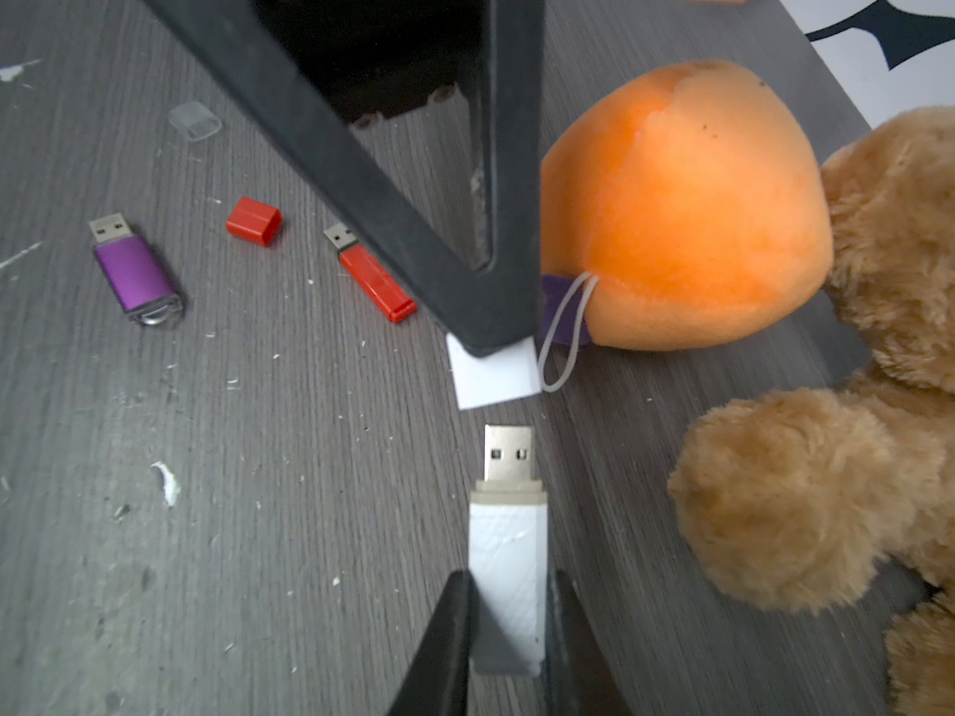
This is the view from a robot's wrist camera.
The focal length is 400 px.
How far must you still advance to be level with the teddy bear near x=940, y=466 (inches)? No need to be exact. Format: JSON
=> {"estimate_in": 2}
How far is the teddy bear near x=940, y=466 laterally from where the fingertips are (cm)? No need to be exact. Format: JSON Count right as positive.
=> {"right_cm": 14}
